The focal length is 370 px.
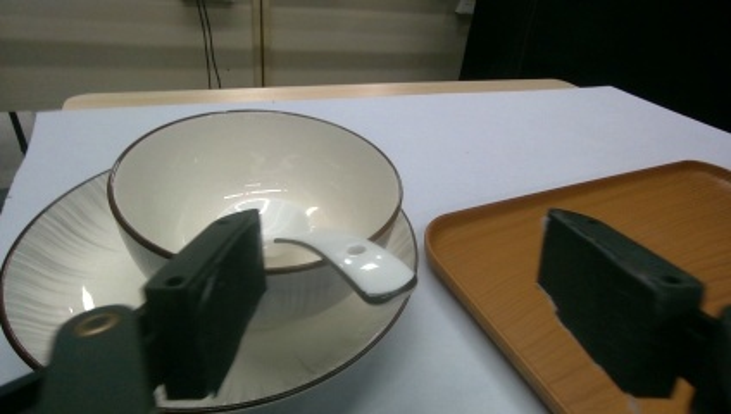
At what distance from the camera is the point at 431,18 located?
155.3 centimetres

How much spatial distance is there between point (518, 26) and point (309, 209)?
4.713 ft

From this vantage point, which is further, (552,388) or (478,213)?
(478,213)

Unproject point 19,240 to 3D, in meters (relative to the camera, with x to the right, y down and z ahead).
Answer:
(-0.145, 0.014, 0.156)

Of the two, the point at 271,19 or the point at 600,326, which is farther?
the point at 271,19

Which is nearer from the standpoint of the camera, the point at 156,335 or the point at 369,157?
the point at 156,335

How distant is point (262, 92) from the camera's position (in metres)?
0.46

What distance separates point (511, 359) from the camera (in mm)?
170

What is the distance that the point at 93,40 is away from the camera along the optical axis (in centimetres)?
105.3

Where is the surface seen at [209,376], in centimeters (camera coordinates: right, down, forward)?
(-2.7, 2.9, 6.4)

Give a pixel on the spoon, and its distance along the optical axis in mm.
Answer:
(349, 257), 110 mm

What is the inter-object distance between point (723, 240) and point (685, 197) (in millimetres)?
63

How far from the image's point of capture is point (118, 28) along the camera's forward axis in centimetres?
106.3

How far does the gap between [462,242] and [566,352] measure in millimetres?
83

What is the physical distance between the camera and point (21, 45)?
98.9cm

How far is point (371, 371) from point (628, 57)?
1.43 m

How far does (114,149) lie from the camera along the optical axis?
0.908 feet

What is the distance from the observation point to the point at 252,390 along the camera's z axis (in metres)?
0.12
